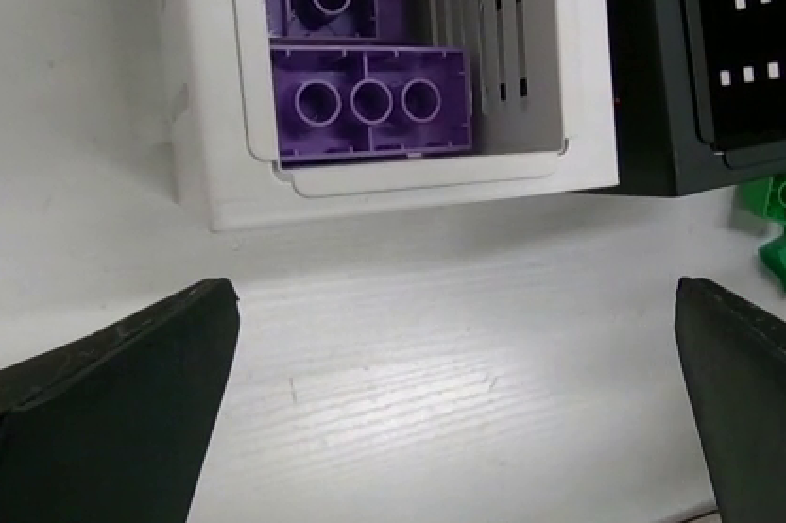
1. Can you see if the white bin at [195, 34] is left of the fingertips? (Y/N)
Y
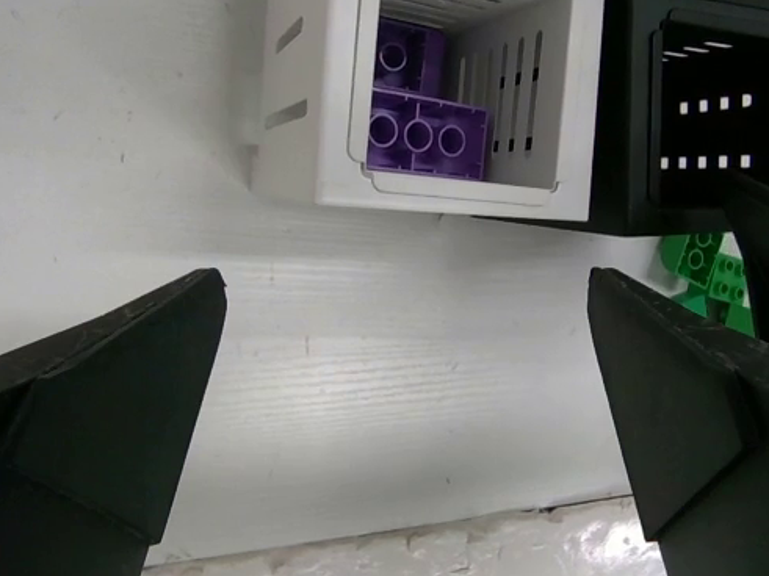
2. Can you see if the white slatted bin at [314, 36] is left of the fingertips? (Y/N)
Y
